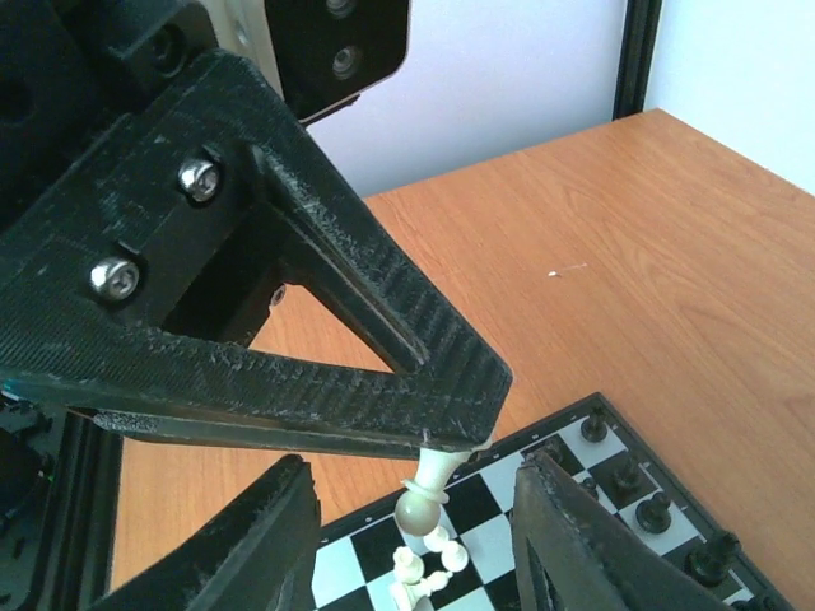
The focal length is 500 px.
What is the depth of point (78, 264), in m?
0.070
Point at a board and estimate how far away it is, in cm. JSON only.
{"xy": [354, 554], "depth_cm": 31.6}
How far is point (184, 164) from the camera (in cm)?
8.0
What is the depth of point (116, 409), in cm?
7.5
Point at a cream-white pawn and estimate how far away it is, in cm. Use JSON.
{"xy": [409, 565], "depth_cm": 29.1}
